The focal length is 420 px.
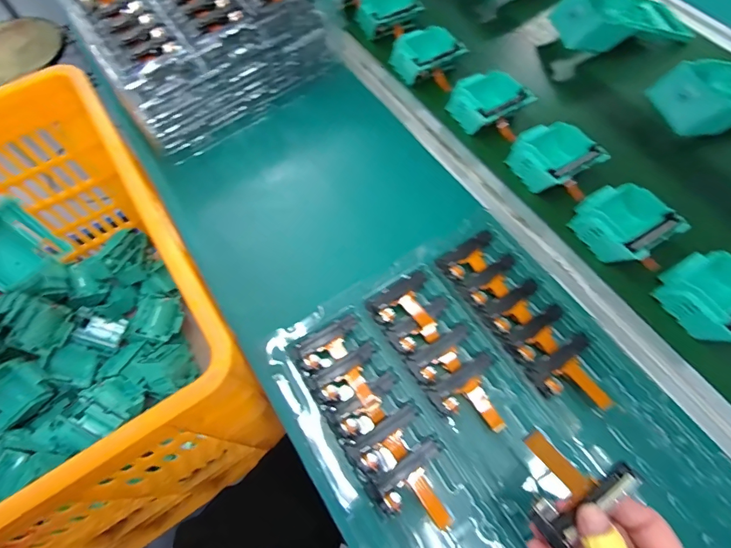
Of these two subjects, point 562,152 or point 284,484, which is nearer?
point 562,152

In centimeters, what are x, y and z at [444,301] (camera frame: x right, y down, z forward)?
(7.6, 2.6, 40.1)

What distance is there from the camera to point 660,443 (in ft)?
1.152

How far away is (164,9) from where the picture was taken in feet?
1.631

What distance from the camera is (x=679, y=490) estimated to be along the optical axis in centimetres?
34.2

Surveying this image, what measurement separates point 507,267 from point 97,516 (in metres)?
0.495

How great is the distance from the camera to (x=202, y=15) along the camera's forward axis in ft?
1.606

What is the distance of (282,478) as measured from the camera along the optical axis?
609 millimetres

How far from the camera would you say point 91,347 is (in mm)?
669

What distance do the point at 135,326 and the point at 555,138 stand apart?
0.674 meters

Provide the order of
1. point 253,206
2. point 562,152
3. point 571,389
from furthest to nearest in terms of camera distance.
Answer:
point 253,206
point 562,152
point 571,389

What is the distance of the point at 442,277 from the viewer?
16.26 inches

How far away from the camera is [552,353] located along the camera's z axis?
376 millimetres

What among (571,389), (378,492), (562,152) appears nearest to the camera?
(378,492)

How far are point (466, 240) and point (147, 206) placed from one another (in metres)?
0.316

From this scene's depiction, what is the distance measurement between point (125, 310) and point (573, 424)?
708 mm

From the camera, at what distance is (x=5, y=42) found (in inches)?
43.20

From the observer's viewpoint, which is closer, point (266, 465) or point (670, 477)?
point (670, 477)

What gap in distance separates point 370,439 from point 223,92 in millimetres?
429

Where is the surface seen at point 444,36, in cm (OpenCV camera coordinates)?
(10.4, -31.2, 54.8)

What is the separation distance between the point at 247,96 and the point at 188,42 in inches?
3.31

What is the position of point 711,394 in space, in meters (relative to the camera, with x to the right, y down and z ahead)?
(0.315, 0.109, 0.379)
